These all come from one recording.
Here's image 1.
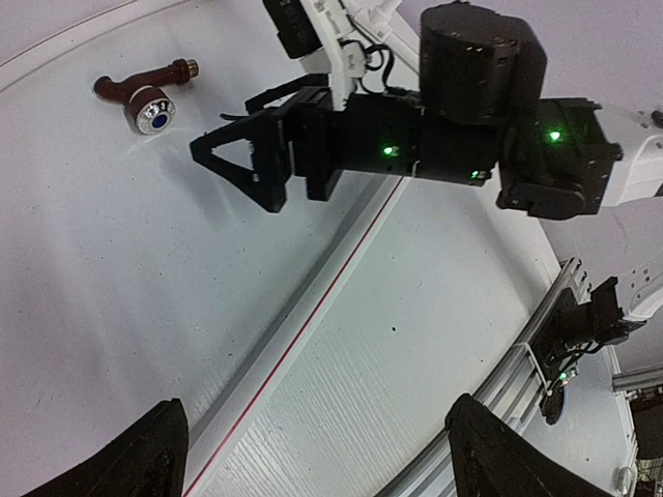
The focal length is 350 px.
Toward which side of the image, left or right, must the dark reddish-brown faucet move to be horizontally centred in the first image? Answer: right
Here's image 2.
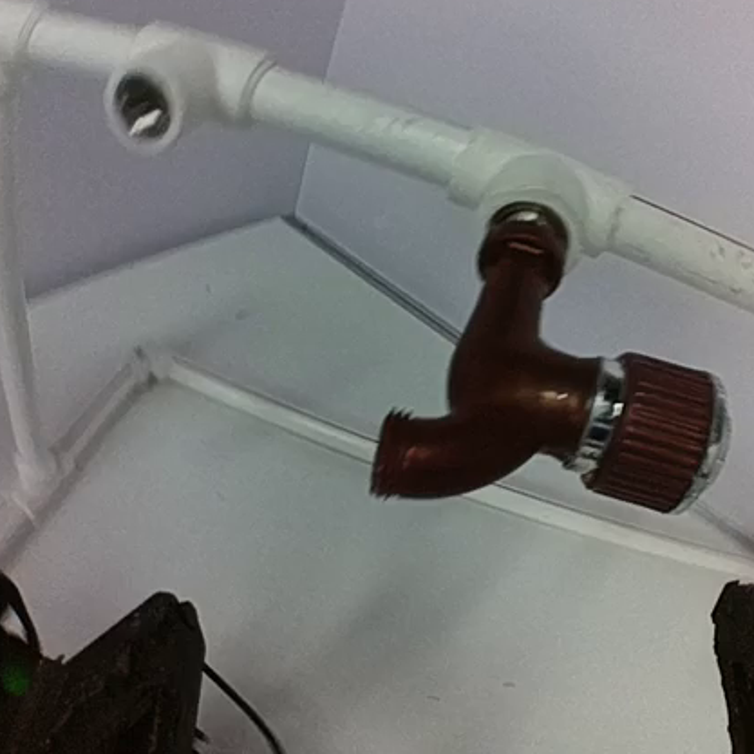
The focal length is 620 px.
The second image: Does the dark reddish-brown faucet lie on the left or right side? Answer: right
